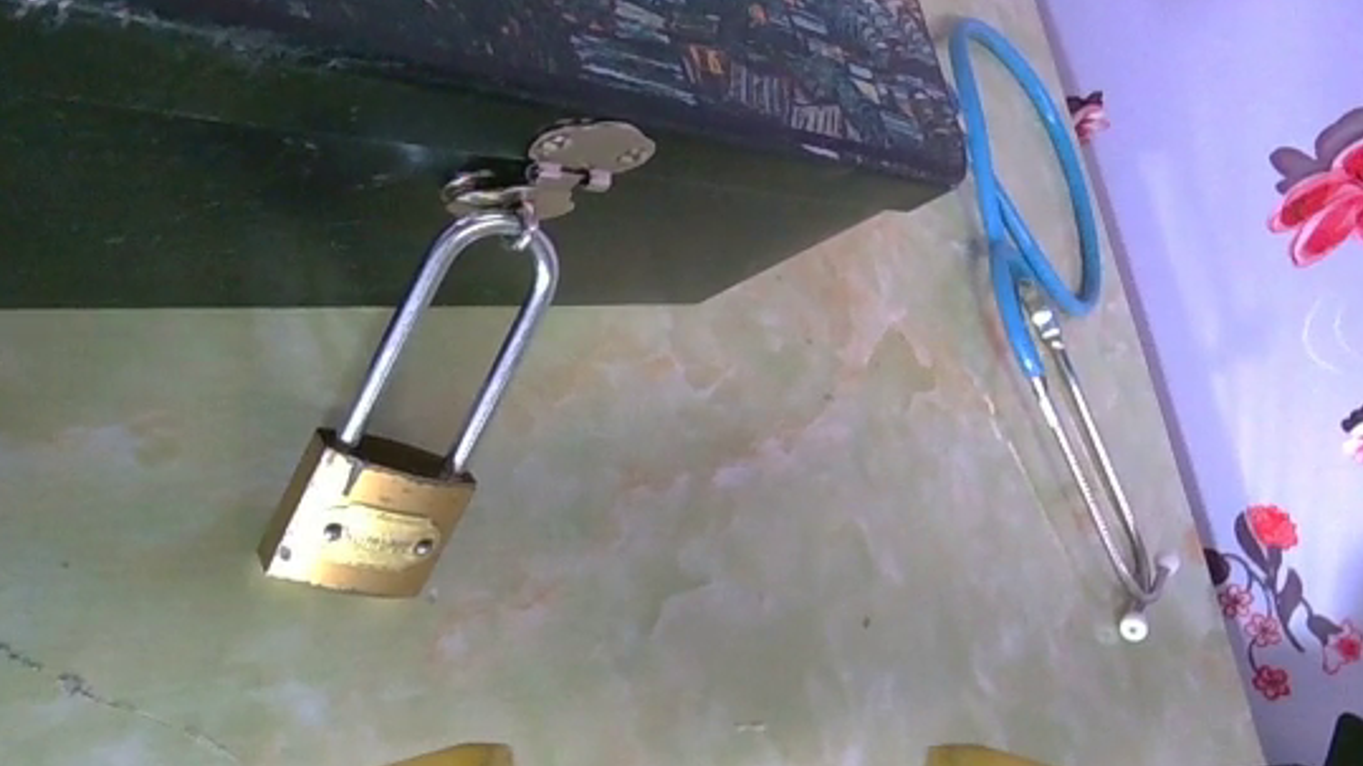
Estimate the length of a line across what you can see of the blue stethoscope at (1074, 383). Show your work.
Physical span: about 32.1 cm
Endpoints: (992, 28), (1135, 641)
Span in the image = sqrt((1135 - 992)^2 + (641 - 28)^2) = 629 px
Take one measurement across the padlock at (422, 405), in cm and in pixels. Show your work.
Physical span: about 7.3 cm
Endpoints: (332, 586), (521, 209)
Span in the image = sqrt((521 - 332)^2 + (586 - 209)^2) = 422 px
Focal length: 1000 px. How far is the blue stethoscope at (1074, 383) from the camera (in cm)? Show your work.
Distance from the camera = focal length * physical span / span in the image = 1000 * 32.1 / 629 = 51.0 cm
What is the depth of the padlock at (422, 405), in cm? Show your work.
Distance from the camera = focal length * physical span / span in the image = 1000 * 7.3 / 422 = 17.3 cm
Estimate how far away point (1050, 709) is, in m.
0.372
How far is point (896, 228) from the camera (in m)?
0.393
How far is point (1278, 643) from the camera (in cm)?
60.3
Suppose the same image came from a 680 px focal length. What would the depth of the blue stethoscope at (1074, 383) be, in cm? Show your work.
Distance from the camera = focal length * physical span / span in the image = 680 * 32.1 / 629 = 34.7 cm
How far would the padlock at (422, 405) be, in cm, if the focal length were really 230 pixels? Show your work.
Distance from the camera = focal length * physical span / span in the image = 230 * 7.3 / 422 = 4.0 cm
